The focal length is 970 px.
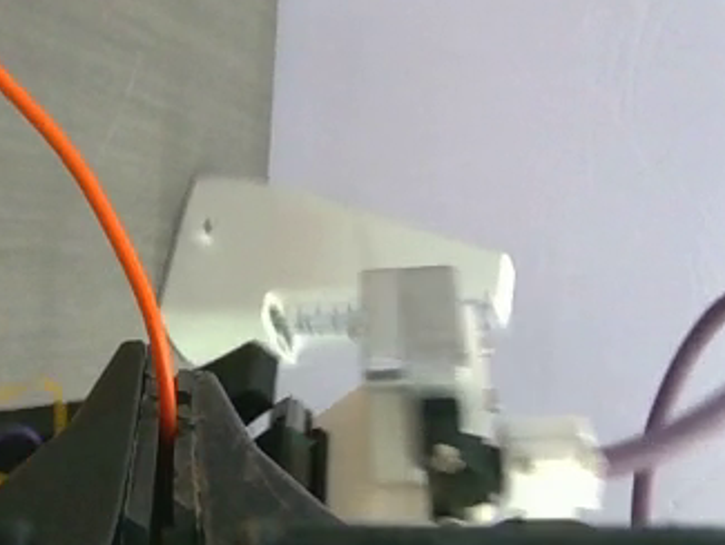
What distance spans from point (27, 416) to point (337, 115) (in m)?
0.557

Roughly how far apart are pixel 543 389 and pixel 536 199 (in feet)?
0.467

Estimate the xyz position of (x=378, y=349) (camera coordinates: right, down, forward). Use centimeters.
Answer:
(0.3, 1.8, 22.7)

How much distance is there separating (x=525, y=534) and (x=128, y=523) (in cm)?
5.3

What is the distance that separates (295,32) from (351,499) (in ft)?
2.027

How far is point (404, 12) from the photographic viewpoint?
78.4 cm

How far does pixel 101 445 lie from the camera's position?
0.334ft

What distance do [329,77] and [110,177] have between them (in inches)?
12.79

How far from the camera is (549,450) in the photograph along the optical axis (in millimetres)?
222

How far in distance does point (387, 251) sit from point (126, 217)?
15.5 cm

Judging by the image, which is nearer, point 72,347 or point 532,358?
point 72,347

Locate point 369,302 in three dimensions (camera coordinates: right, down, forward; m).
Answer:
(0.001, 0.007, 0.237)

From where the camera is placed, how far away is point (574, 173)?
0.755m

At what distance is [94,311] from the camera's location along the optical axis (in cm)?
49.9

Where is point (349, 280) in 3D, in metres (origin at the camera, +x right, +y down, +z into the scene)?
(-0.010, 0.004, 0.573)

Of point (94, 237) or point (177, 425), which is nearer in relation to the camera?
point (177, 425)

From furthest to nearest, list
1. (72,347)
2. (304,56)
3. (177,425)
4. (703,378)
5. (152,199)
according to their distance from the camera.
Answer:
1. (304,56)
2. (703,378)
3. (152,199)
4. (72,347)
5. (177,425)

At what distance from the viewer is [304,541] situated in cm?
3.5

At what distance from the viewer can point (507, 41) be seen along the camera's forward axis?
2.513 ft

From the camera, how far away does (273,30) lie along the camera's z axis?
75.8 cm

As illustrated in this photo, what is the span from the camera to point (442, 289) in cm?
24.0

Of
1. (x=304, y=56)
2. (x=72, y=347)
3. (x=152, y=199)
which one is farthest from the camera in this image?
(x=304, y=56)
